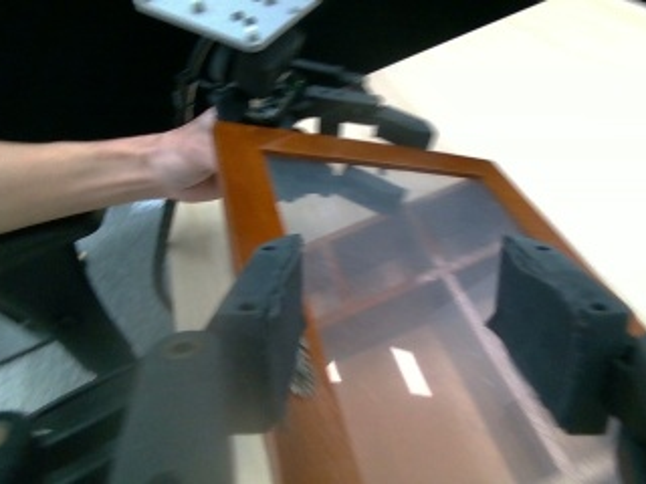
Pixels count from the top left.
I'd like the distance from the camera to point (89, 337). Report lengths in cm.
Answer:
52.4 cm.
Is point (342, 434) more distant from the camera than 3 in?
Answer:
Yep
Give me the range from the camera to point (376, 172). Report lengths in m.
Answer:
It's roughly 0.257 m from the lens.
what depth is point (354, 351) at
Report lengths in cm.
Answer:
Approximately 16.2 cm.
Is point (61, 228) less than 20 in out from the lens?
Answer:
Yep
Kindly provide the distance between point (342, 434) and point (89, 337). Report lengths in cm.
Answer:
Estimated: 47.2 cm.
